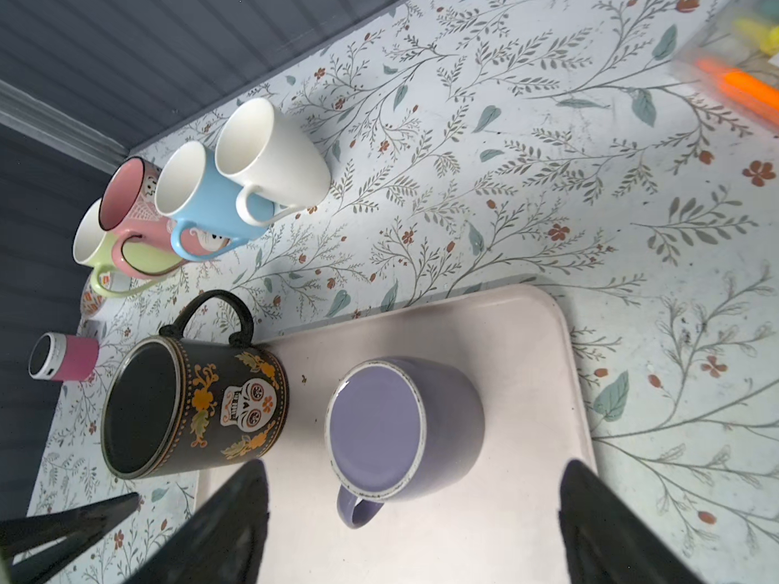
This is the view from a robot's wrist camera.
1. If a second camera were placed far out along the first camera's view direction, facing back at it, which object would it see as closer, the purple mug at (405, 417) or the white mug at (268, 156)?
The white mug
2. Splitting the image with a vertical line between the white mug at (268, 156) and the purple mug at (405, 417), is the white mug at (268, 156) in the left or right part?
Left
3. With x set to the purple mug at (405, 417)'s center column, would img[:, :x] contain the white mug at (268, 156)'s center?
Yes
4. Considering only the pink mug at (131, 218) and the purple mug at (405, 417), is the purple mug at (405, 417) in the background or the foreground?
The foreground
